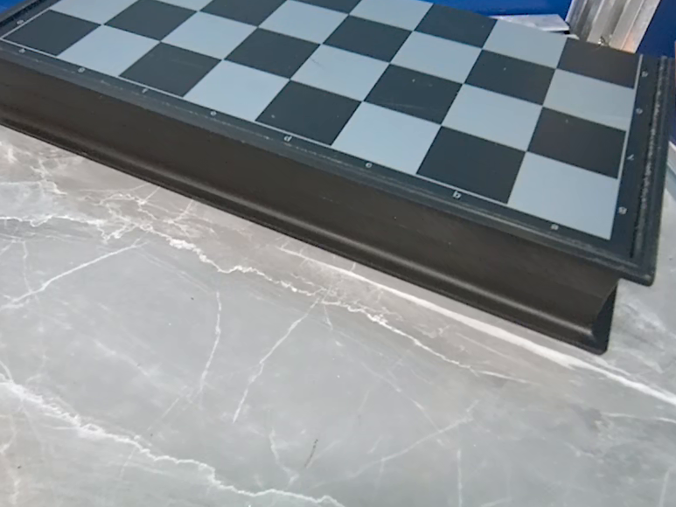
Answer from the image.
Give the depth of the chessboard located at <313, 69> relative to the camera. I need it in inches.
11.2
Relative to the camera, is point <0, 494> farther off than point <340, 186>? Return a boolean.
false
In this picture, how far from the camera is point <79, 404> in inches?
7.7
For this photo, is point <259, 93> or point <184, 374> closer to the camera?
point <184, 374>
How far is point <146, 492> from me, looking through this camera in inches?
6.9
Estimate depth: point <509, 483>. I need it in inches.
7.6
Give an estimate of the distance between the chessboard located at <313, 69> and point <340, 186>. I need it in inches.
2.9
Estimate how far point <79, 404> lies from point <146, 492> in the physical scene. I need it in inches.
1.6
